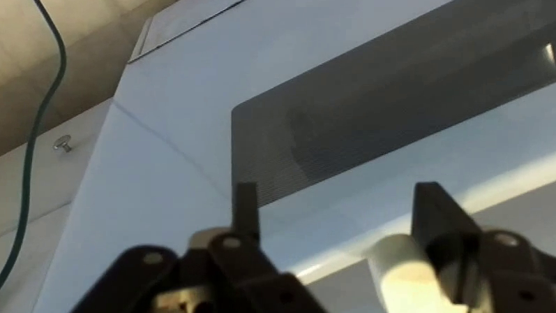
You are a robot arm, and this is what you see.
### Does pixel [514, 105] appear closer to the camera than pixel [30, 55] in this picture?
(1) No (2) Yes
2

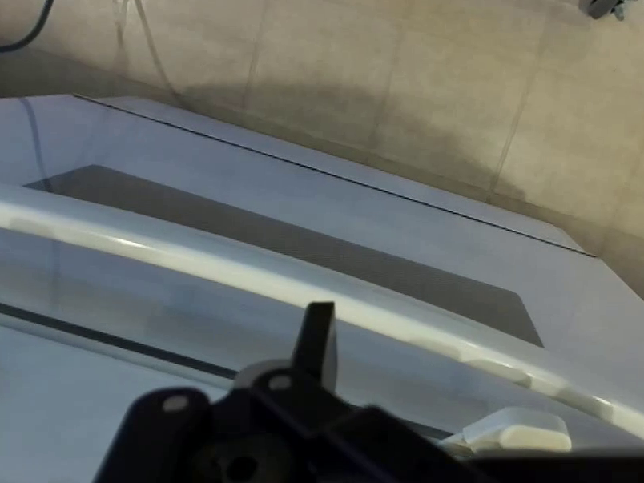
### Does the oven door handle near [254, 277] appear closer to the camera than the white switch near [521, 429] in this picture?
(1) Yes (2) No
2

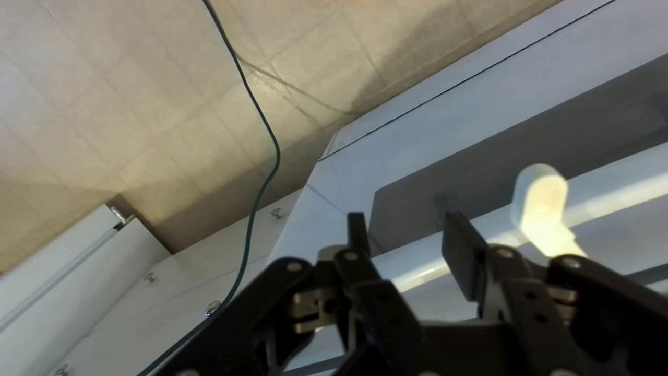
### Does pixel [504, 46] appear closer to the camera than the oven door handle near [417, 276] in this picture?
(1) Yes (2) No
2

